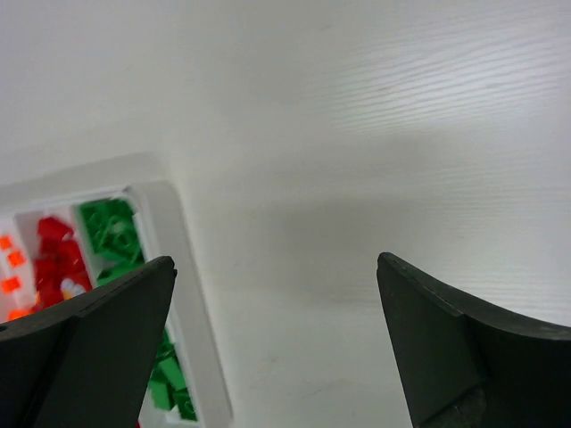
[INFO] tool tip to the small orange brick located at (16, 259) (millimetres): 390
